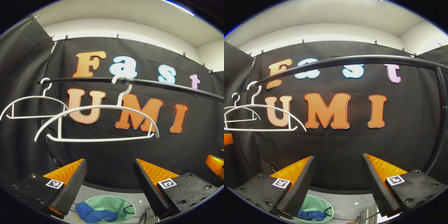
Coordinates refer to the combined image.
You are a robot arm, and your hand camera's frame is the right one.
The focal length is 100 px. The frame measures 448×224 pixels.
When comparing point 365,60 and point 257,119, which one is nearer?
point 365,60

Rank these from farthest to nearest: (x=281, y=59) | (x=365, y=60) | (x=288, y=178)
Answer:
(x=281, y=59) > (x=365, y=60) > (x=288, y=178)

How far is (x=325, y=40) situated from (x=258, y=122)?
1257mm

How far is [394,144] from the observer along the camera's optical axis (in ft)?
2.678

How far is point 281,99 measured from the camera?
798 millimetres

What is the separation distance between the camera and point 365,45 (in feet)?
2.783

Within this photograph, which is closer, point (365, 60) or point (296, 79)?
point (365, 60)

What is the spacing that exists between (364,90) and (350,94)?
0.127 m

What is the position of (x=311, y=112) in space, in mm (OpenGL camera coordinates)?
(-207, -7, -812)

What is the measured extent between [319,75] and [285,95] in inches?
14.30

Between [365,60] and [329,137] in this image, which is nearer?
[365,60]

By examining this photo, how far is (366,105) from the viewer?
2.674 ft

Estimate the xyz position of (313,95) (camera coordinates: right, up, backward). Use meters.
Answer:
(-0.192, 0.157, -0.809)

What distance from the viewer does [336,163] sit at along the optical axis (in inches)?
33.10

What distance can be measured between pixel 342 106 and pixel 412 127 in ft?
2.615

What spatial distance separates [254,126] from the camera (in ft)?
2.584

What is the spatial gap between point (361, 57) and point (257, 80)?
3.324ft

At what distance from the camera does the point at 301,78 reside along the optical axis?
0.810m

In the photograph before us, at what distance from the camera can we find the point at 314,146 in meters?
0.833

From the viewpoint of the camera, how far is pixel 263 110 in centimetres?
81.0

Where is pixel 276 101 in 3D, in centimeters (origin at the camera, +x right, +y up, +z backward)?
(-55.6, 11.0, -80.4)

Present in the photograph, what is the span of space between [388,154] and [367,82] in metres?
0.826

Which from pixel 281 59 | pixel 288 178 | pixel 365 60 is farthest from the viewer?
pixel 281 59
